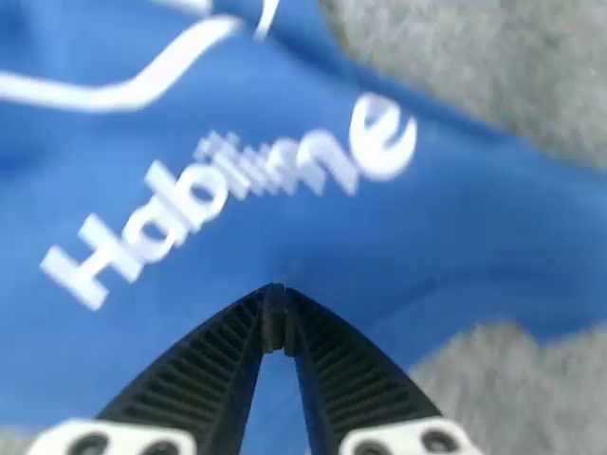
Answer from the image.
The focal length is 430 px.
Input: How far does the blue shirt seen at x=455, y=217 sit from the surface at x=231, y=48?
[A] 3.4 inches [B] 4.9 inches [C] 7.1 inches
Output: A
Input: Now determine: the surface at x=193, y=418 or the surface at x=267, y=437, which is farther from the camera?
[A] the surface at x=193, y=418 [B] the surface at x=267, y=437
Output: B
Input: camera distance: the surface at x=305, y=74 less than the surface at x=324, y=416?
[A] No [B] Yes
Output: A
